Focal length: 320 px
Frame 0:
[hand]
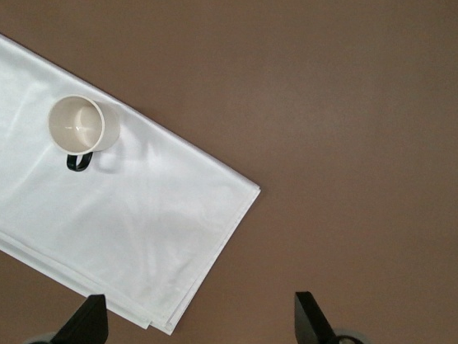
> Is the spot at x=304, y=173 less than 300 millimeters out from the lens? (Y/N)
N.
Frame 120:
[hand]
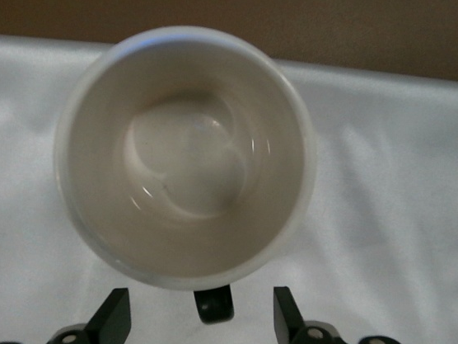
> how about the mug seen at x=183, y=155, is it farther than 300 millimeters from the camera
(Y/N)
N.
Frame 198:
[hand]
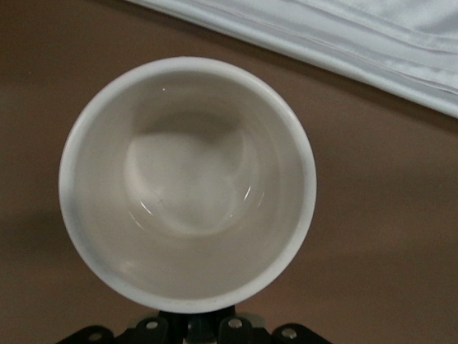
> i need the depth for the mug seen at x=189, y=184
The estimated depth of the mug seen at x=189, y=184 from the camera is 202 millimeters.
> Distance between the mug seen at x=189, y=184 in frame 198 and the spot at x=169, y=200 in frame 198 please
In the real scene, the mug seen at x=189, y=184 in frame 198 and the spot at x=169, y=200 in frame 198 are separated by 16 millimeters, point to point.
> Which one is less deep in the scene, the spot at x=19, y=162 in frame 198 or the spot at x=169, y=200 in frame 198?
Comparing the spot at x=19, y=162 in frame 198 and the spot at x=169, y=200 in frame 198, the smaller distance from the camera belongs to the spot at x=169, y=200 in frame 198.
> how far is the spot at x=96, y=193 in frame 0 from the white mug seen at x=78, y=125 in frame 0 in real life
The direct distance between the white mug seen at x=78, y=125 in frame 0 and the spot at x=96, y=193 in frame 0 works out to 129 millimeters.
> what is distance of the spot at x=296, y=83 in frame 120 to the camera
The camera depth at the spot at x=296, y=83 in frame 120 is 199 millimeters.
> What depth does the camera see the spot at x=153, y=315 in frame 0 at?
The spot at x=153, y=315 in frame 0 sits 606 millimeters from the camera.
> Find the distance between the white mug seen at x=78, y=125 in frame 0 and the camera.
Looking through the camera, the white mug seen at x=78, y=125 in frame 0 is about 575 millimeters away.
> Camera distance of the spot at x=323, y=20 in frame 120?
Looking through the camera, the spot at x=323, y=20 in frame 120 is about 199 millimeters away.
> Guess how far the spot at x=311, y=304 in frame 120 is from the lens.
The distance between the lens and the spot at x=311, y=304 in frame 120 is 211 millimeters.
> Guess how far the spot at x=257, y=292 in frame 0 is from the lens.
The camera sees the spot at x=257, y=292 in frame 0 at a depth of 602 millimeters.
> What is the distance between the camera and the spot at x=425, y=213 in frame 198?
The distance from the camera to the spot at x=425, y=213 in frame 198 is 231 millimeters.
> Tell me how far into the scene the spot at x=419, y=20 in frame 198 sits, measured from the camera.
The spot at x=419, y=20 in frame 198 appears at a camera distance of 219 millimeters.
